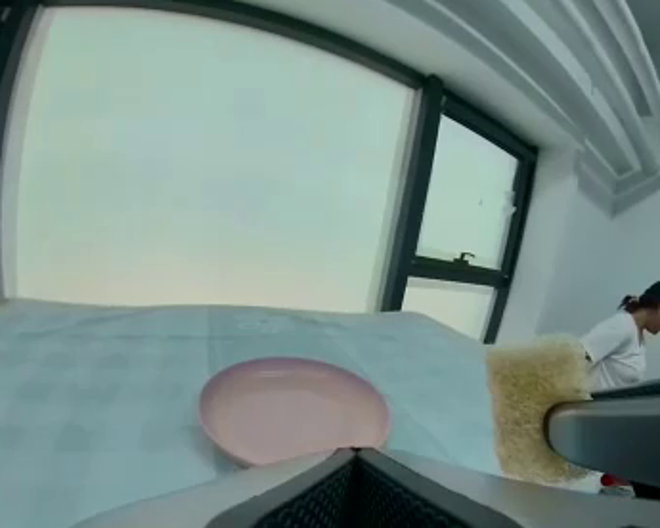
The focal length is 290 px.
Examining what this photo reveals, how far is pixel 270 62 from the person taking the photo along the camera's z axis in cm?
103.0

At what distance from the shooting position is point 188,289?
1.06 metres

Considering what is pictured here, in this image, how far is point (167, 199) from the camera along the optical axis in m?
0.98

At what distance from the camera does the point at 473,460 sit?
0.31 meters

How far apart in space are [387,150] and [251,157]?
60.3 centimetres

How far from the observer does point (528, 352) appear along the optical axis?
11.0 cm

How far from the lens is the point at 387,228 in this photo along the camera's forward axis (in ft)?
4.38

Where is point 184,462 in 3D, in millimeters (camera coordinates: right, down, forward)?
(-166, 212, 258)

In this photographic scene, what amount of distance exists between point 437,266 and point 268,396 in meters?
1.23

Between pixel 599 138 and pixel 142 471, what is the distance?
8.467 feet

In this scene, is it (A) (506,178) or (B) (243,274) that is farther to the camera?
(A) (506,178)

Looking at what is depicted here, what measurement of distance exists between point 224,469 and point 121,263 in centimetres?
97.3

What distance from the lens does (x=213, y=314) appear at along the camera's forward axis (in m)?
0.71

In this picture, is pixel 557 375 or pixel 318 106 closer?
pixel 557 375

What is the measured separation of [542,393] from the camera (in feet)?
0.34

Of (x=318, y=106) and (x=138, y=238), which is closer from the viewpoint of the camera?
(x=138, y=238)

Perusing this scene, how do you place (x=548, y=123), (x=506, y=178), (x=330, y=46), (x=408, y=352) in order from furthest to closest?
(x=506, y=178) > (x=548, y=123) > (x=330, y=46) > (x=408, y=352)

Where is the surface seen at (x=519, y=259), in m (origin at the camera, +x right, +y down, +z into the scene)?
(1.189, -0.057, 1.608)

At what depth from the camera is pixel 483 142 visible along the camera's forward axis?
1.45m

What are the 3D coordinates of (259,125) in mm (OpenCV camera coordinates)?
(-272, -532, 1063)

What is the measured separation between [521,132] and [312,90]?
125.3 cm

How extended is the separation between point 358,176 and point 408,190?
0.23 metres

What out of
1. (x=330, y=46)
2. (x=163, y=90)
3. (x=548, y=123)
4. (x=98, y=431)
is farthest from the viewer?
(x=548, y=123)
